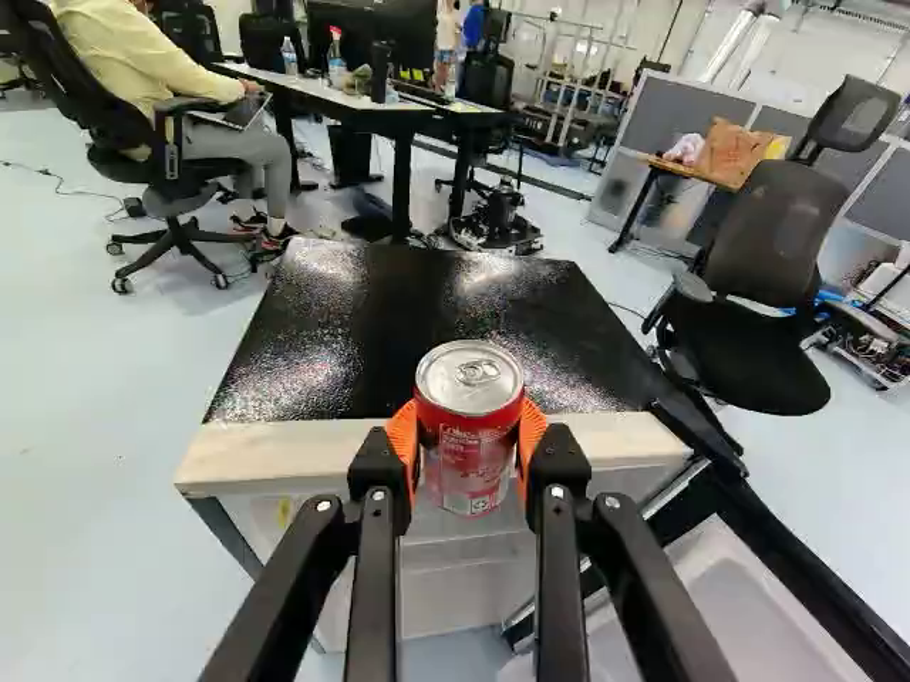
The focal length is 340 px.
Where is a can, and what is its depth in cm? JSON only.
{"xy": [469, 382], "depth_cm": 17.7}
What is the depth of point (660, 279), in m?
2.687
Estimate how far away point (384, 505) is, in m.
0.121
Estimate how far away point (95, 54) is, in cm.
97.5
